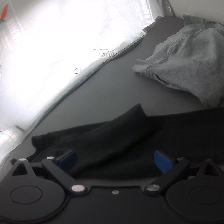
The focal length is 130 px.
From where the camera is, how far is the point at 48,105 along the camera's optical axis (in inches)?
20.54

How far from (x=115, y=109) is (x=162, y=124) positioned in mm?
119

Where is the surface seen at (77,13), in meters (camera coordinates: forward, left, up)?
(0.354, 0.130, 0.363)

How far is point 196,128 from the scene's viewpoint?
14.9 cm

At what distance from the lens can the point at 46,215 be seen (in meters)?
0.034

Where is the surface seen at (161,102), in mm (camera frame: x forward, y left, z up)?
(217, -89, 17)

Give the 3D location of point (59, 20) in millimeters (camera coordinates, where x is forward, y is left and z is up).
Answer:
(343, 189, 330)

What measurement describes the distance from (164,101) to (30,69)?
0.460m

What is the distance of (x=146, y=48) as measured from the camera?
0.397m

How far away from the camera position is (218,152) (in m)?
0.114

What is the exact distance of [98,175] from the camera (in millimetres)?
171

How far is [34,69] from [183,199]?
1.727ft

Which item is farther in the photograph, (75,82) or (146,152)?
(75,82)

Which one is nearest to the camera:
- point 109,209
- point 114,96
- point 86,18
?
point 109,209

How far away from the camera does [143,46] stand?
41.8cm

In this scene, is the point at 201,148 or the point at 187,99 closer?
the point at 201,148

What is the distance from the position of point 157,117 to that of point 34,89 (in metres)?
0.475

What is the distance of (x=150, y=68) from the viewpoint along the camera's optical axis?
26.9cm

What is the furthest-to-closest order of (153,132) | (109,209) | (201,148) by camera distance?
(153,132), (201,148), (109,209)

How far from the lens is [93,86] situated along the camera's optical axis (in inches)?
15.64

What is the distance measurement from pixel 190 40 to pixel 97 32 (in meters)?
0.349

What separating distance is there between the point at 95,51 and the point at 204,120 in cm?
46.9

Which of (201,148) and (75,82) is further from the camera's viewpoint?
(75,82)
